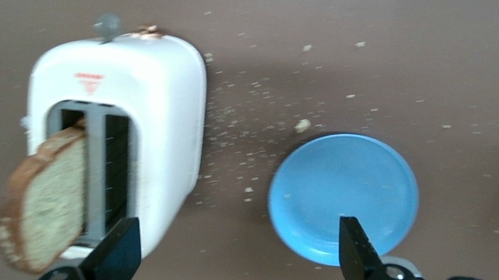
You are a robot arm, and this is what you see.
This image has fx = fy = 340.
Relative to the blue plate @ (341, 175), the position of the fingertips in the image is lower.
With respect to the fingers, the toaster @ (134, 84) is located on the left.
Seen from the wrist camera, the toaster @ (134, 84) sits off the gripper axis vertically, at 6.1 cm up.
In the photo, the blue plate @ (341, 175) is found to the right of the gripper.
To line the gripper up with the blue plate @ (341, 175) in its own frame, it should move 12.0 cm right and 7.3 cm down.
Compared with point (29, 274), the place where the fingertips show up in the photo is higher.
